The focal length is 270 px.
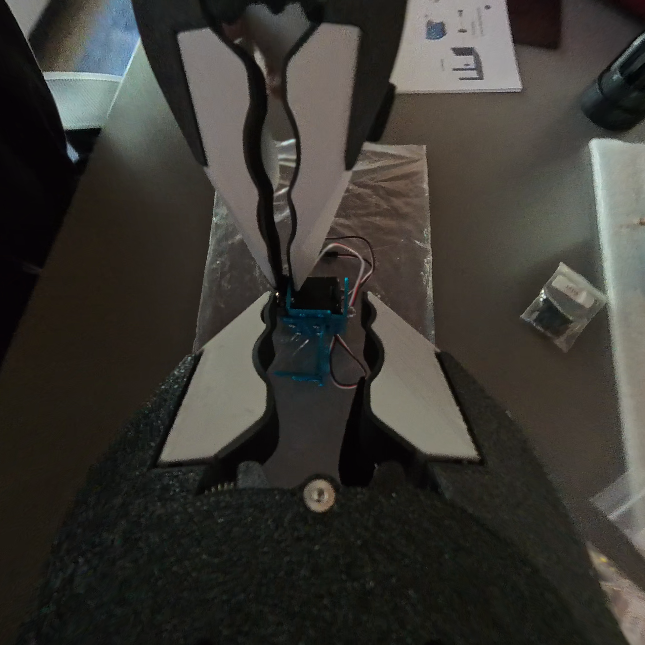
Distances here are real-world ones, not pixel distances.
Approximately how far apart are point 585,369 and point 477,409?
7.54 inches

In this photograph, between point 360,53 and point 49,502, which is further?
point 49,502

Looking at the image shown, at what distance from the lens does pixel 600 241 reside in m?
0.219

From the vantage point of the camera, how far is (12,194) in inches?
7.64

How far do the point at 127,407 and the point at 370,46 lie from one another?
0.233m

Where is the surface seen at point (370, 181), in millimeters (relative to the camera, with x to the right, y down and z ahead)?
(41, -120, 230)

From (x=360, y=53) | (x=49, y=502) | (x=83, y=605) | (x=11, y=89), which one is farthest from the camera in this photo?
(x=11, y=89)

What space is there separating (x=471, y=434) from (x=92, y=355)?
0.239 meters

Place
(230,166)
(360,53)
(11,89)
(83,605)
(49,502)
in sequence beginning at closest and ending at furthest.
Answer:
1. (83,605)
2. (360,53)
3. (230,166)
4. (49,502)
5. (11,89)

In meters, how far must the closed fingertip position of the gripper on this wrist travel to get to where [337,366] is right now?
0.064

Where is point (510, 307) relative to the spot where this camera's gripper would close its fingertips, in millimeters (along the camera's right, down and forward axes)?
(143, 4, 53)

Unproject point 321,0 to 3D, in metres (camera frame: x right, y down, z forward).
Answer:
(0.000, -0.105, 0.088)

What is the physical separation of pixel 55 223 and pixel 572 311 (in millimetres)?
413

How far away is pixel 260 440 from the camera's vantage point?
2.79 inches

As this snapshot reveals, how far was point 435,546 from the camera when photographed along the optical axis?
0.045m

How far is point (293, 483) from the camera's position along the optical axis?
0.175 metres

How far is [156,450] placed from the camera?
0.063 m

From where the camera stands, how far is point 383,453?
71 millimetres

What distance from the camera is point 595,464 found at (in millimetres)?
179

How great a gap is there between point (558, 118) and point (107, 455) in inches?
15.35

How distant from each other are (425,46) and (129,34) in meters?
1.829

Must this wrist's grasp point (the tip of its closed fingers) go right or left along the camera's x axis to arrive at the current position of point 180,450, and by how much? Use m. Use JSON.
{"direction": "left", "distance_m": 0.032}

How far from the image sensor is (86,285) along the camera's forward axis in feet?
0.678

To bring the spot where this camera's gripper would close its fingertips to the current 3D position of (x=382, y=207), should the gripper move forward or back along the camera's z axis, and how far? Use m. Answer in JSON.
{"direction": "forward", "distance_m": 0.072}

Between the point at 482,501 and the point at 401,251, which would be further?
the point at 401,251

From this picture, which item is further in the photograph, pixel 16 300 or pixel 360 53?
pixel 16 300

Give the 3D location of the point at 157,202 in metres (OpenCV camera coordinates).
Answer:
(-0.137, -0.100, 0.224)
